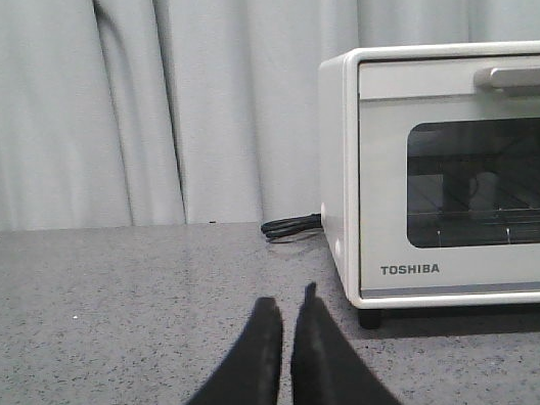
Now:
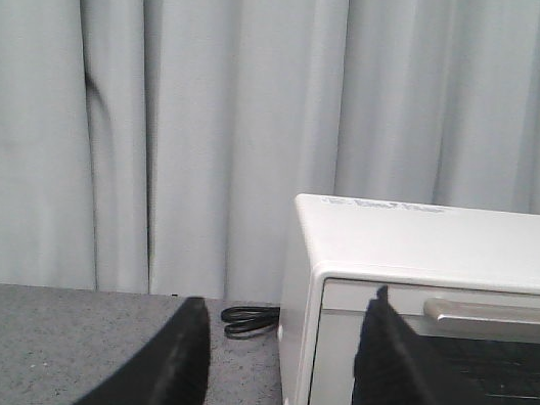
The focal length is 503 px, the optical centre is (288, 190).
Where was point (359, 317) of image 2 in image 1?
[405, 106]
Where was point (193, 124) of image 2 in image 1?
[207, 35]
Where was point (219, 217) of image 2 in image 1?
[246, 134]
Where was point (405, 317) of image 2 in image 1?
[456, 98]
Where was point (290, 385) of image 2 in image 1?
[339, 222]
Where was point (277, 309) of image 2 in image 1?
[318, 214]
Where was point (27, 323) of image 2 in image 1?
[64, 251]
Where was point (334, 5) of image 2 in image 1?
out of view
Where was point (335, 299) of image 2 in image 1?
[374, 86]
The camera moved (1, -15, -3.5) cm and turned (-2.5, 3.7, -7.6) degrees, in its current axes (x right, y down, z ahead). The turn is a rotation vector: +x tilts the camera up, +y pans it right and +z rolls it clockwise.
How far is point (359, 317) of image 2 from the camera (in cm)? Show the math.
In image 1: (405, 106)
Lens distortion: small
Corrected for the turn = (405, 106) rotated by (2.5, -3.7, 7.6) degrees = (383, 99)
Shift in y = 99 - 317 = -218 px
Pixels from centre = 99 - 190 = -91 px
Depth = (focal length × move down - pixels from centre × move ahead) / shift = (503 × (-15) - (-91) × (-3.5)) / (-218) = (-7545 - 318.5) / (-218) = -7863.5 / (-218) = 36.1 cm
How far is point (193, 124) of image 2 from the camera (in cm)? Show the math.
In image 1: (207, 35)
Lens distortion: small
Corrected for the turn = (207, 35) rotated by (2.5, -3.7, 7.6) degrees = (195, -3)
Shift in y = -3 - 124 = -127 px
Pixels from centre = -3 - 190 = -193 px
Depth = (focal length × move down - pixels from centre × move ahead) / shift = (503 × (-15) - (-193) × (-3.5)) / (-127) = (-7545 - 675.5) / (-127) = -8220.5 / (-127) = 64.7 cm
